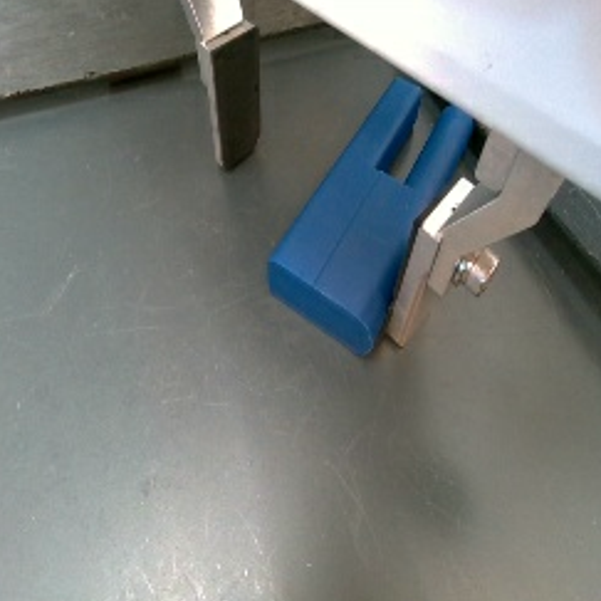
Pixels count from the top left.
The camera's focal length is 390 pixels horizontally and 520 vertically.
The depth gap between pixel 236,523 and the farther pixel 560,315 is 3 cm.
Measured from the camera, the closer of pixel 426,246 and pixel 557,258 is pixel 426,246.
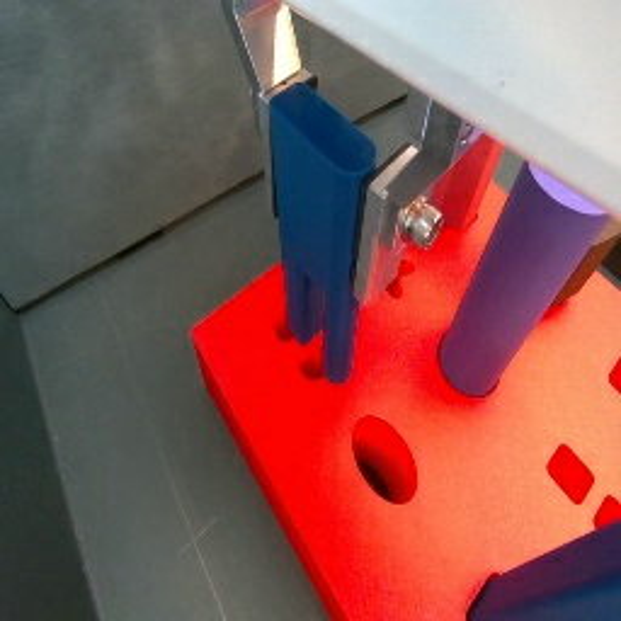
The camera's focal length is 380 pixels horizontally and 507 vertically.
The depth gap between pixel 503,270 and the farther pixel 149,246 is 16 cm.
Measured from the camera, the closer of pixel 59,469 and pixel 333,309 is pixel 333,309.
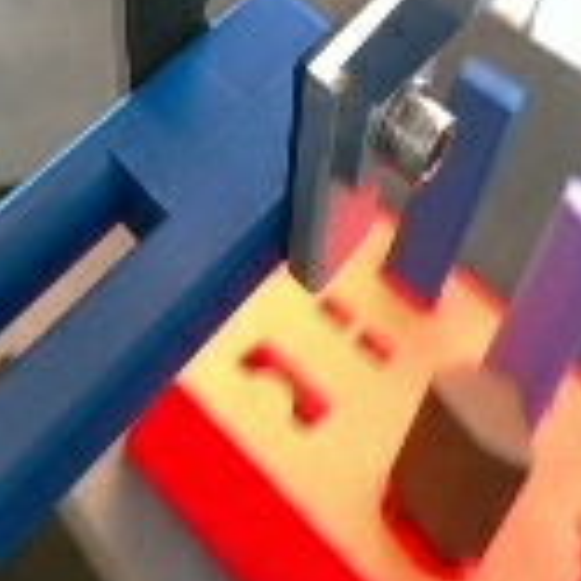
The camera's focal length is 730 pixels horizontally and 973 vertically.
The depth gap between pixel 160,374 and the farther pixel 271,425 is 18 cm.
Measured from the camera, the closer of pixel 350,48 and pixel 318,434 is pixel 350,48.
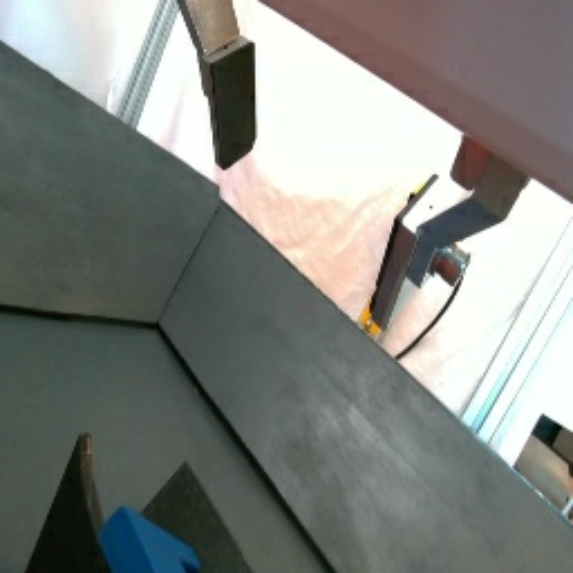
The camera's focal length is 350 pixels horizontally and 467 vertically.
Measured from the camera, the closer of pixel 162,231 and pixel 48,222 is pixel 48,222.
